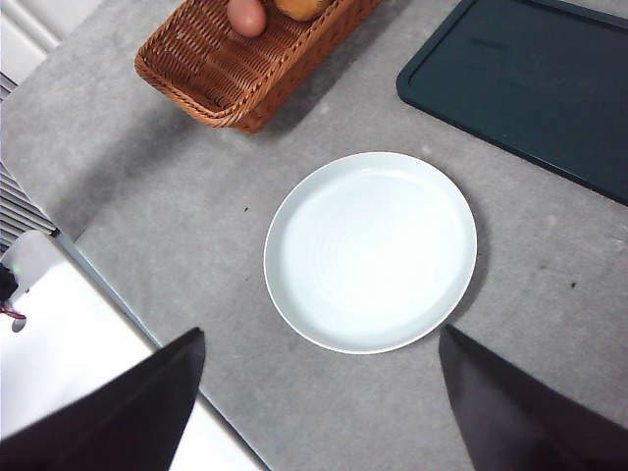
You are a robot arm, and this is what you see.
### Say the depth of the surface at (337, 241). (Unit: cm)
40.3 cm.

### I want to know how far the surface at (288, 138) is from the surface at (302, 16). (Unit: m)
0.139 m.

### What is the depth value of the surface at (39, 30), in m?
1.258 m.

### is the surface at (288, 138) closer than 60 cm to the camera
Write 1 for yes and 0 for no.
1

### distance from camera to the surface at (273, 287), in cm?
39.1 cm.

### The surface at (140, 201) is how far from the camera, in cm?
50.6 cm.

